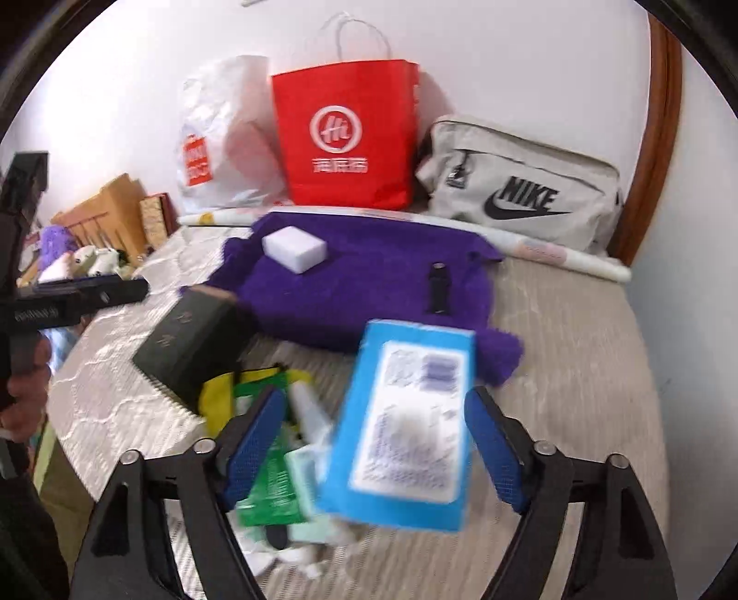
Query: How far away from the viewer does the spot at pixel (552, 117) sit (centimeters)? No need to be exact.
Result: 35 centimetres
Query: Pick the farther one: the spot at pixel (326, 382) or the spot at pixel (468, 149).
Result: The spot at pixel (468, 149)
Query: How far is the spot at pixel (338, 301) from where the picture was taken (centimeters)? No need to be exact.
Result: 33 centimetres
